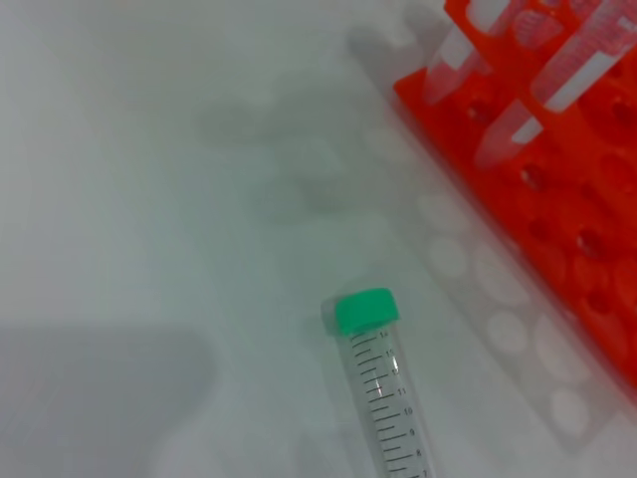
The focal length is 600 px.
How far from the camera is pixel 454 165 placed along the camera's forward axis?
0.783ft

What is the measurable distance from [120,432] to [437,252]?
125mm

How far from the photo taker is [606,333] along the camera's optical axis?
0.23m

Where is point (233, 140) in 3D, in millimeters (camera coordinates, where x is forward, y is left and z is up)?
(217, 28, 36)

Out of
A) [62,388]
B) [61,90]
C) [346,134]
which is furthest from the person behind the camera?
[346,134]

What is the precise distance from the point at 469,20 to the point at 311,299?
0.352 feet

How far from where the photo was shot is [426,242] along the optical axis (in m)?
0.23

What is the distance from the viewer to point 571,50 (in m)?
0.18

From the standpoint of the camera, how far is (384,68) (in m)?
0.25

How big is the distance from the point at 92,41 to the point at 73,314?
0.326ft

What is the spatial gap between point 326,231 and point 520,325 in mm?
80

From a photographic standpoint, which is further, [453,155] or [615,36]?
[453,155]

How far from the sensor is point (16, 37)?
20.7 cm

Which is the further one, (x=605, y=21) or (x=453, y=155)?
(x=453, y=155)

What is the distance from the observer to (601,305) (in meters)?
0.23

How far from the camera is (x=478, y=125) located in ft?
0.80

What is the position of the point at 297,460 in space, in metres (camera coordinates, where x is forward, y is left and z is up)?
(0.182, 0.004, -0.065)

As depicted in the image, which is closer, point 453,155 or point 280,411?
point 280,411

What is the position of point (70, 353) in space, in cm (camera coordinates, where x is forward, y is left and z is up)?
(17.4, 6.9, -3.2)

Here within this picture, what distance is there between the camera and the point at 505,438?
0.21m

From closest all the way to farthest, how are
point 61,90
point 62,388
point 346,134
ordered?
point 62,388
point 61,90
point 346,134

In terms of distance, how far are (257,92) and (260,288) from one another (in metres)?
0.08

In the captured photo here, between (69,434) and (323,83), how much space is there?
154mm
